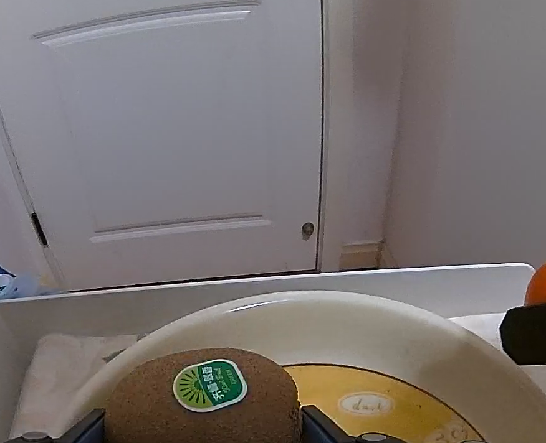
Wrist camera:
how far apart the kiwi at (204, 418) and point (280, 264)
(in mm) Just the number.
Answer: 1220
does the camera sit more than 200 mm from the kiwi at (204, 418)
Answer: No
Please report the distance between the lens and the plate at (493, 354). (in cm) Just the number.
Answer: 16.5
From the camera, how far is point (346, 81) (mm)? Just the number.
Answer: 1031
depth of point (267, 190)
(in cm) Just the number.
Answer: 118.0
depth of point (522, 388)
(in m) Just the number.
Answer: 0.153
